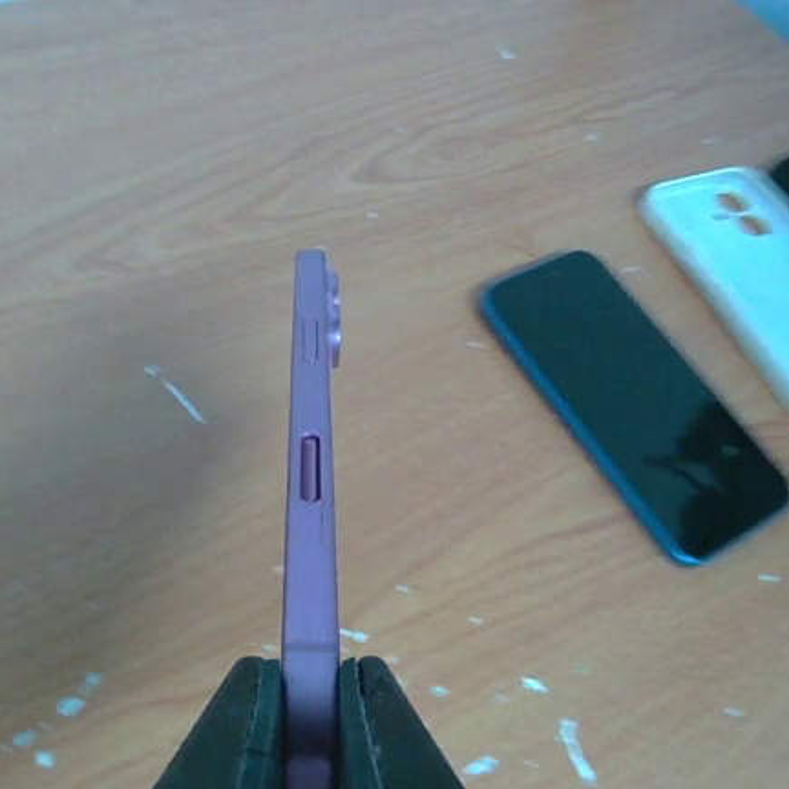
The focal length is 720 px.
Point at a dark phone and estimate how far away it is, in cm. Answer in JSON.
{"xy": [634, 430], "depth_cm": 29.9}
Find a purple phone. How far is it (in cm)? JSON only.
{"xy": [309, 457], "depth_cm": 10.9}
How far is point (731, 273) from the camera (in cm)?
35.9
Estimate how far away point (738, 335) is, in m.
0.341
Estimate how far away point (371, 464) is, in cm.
28.2
